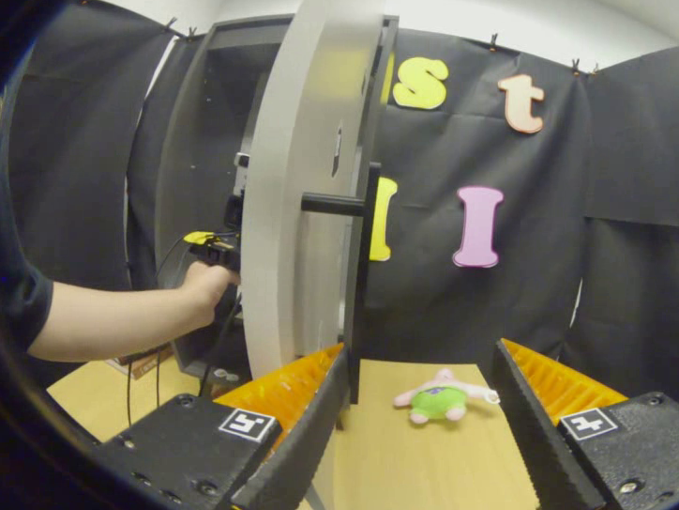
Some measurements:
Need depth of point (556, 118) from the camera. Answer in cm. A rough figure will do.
75 cm
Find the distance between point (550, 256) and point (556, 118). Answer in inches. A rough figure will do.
22 in
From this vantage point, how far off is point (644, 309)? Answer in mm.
519 mm
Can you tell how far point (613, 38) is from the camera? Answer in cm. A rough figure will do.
57 cm
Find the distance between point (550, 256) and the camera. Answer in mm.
818 mm
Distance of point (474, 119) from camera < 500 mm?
nope
